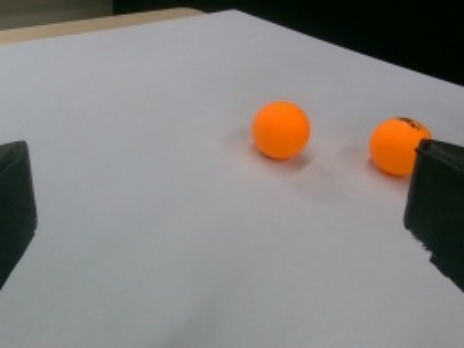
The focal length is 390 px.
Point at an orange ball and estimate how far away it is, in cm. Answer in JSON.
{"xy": [281, 124], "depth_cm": 26.1}
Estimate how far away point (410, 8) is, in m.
0.77
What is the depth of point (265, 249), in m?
0.21
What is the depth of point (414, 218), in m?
0.08
